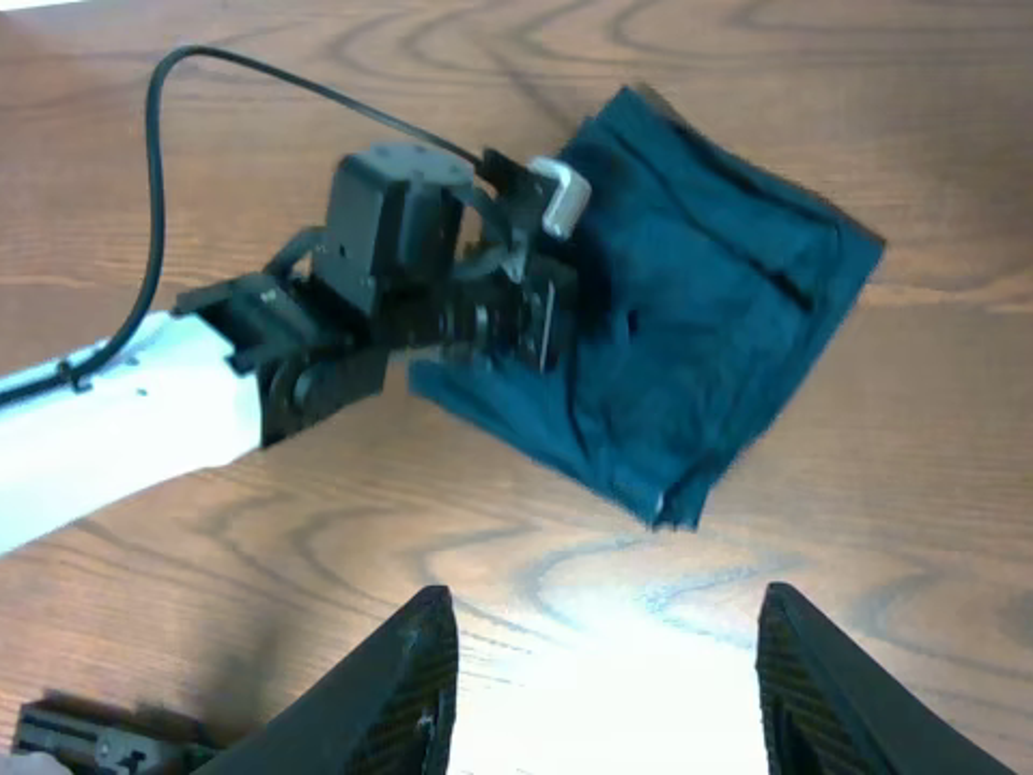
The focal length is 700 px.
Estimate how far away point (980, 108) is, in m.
0.503
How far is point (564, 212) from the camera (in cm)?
45.2
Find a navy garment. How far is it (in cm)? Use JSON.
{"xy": [719, 257], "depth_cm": 51.2}
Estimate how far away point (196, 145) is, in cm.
71.5
